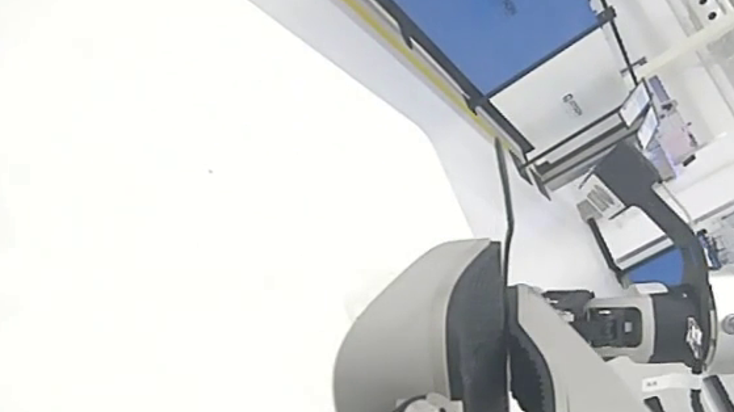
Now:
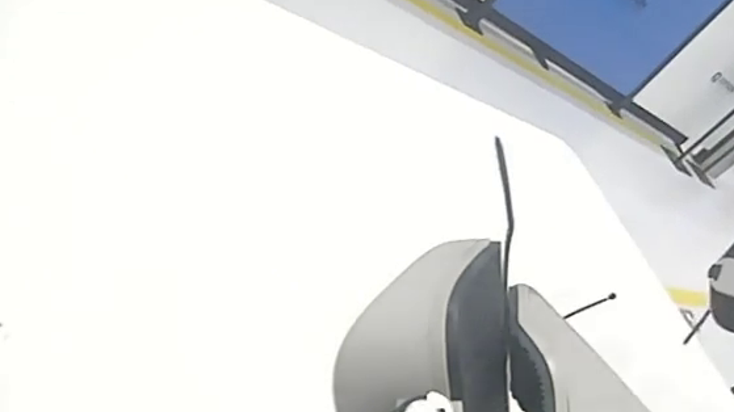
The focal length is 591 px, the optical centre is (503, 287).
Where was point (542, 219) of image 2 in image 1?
[401, 205]
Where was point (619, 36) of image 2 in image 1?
[485, 35]
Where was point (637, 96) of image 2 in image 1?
[494, 97]
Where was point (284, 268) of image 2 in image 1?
[129, 211]
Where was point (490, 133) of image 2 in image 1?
[353, 110]
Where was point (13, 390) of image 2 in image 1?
out of view
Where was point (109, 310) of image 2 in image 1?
out of view
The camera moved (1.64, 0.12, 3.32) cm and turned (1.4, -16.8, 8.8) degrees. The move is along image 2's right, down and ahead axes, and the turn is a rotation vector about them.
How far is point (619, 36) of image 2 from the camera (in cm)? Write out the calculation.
Match in image 1: (485, 35)
Lens distortion: small
Corrected for the turn = (485, 35) rotated by (-1.4, 16.8, -8.8) degrees = (622, 38)
Parallax in x = 622 - 619 = 3 px, too small to triangulate
Estimated depth: about 294.8 cm
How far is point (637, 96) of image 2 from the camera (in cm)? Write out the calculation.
Match in image 1: (494, 97)
Lens distortion: small
Corrected for the turn = (494, 97) rotated by (-1.4, 16.8, -8.8) degrees = (641, 97)
Parallax in x = 641 - 637 = 4 px, too small to triangulate
Estimated depth: about 340.1 cm
